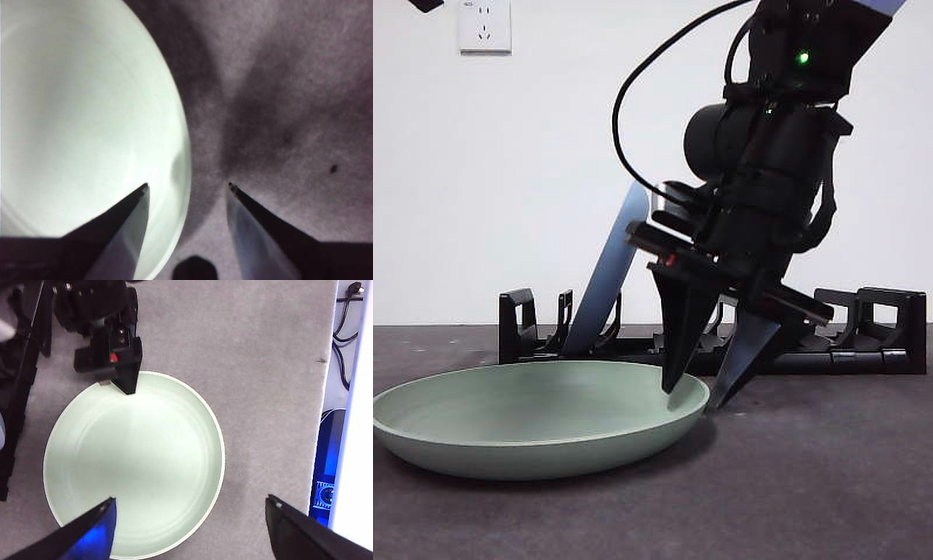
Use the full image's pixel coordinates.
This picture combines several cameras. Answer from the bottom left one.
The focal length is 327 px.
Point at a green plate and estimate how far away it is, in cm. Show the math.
Position in the image: (135, 463)
Endpoints: (60, 415), (210, 510)
Size in pixels = sqrt((210 - 60)^2 + (510 - 415)^2) = 178 px
Real size ≈ 19.9 cm
Distance from the camera = focal length * real size / size in pixels = 327 * 19.9 / 178 = 36.6 cm
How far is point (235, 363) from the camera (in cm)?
37.3
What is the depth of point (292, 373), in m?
0.36
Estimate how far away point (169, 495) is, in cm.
35.3
